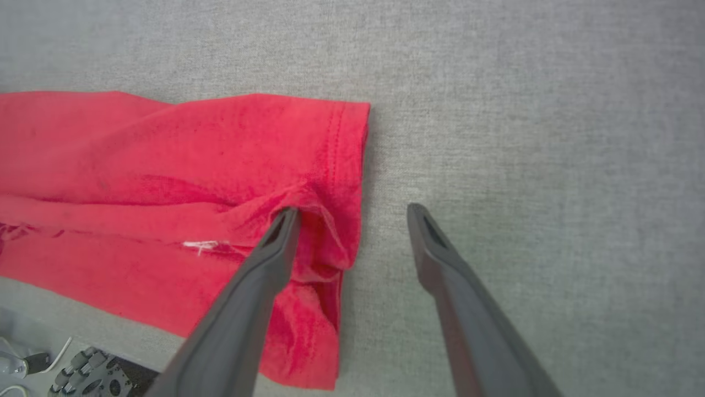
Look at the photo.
(1) How far from the camera would you say pixel (603, 243) is? A rough figure will do. Spell it out.
Solution: four inches
(2) How far from the camera would you say the garment at (165, 165) is? A rough figure will do. Spell it out.
Solution: six inches
(3) How far from the camera would you say pixel (543, 22) is? A rough figure will do. Spell it out.
Solution: five inches
(4) How far from the camera would you say pixel (385, 182) is? A rough figure will do. Spell it out.
Solution: five inches
(5) How far from the camera would you say pixel (405, 32) is? A rough figure will do. Spell it out.
Solution: five inches
